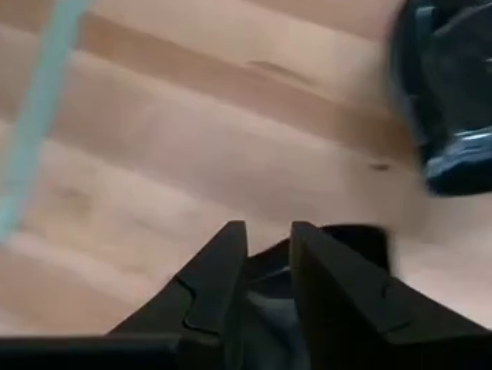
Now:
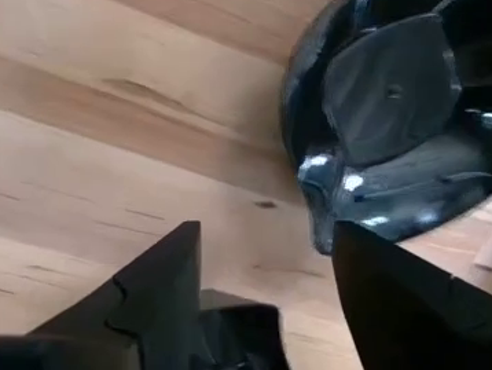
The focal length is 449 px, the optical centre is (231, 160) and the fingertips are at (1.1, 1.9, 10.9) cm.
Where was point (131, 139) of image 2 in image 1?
[268, 107]
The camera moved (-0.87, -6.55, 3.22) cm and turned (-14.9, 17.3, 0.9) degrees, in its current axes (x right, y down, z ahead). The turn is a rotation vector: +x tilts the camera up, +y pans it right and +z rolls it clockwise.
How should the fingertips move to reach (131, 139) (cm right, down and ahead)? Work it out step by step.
Same point in image 1: (268, 107)
Lens distortion: small
Corrected for the turn = (268, 107) rotated by (14.9, -17.3, -0.9) degrees = (126, -21)
Shift in y = -21 - 139 = -160 px
Pixels from centre = -21 - 160 = -181 px
Depth = (focal length * move down - pixels from centre * move ahead) / shift = (449 * (-6.55) - (-181) * 3.22) / (-160) = (-2940.95 - (-582.82)) / (-160) = -2358.13 / (-160) = 14.7 cm
Right of the camera = (x - centre x) * depth / focal length = (131 - 231) * 14.7 / 449 = -3.3 cm
Down from the camera = (y - centre y) * depth / focal length = (139 - 160) * 14.7 / 449 = -0.7 cm
Offset = (right, down, depth) - fingertips = (-3.3, -0.7, 14.7) - (1.1, 1.9, 10.9) = (-4.4, -2.6, 3.8) cm
Between the fingers? no
